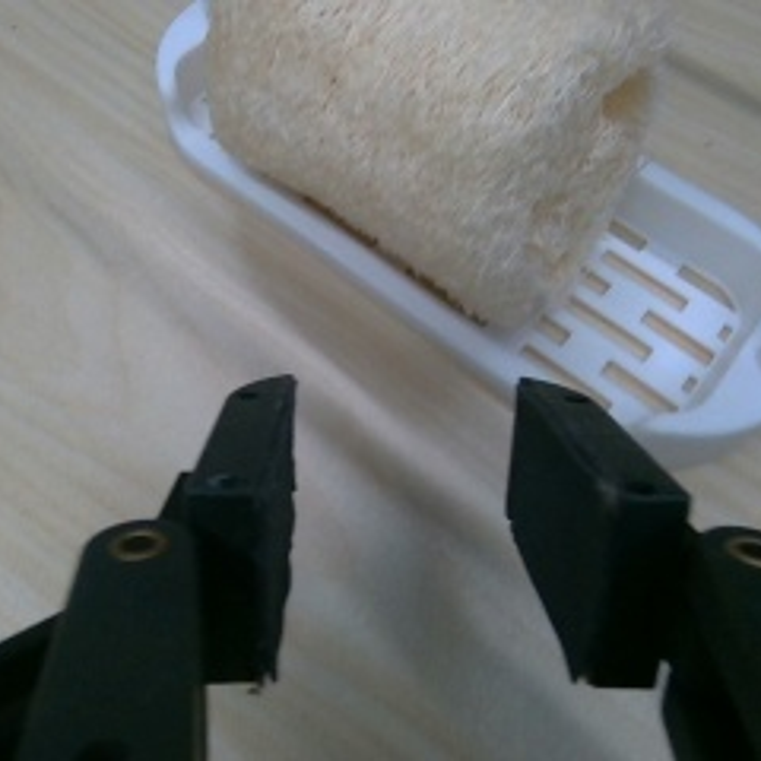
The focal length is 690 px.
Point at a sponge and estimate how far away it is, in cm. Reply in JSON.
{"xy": [426, 134], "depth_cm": 11.2}
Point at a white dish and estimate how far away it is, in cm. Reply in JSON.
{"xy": [680, 340], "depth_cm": 15.3}
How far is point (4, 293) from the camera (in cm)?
15.3
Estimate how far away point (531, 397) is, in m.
0.09
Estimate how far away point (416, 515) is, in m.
0.13
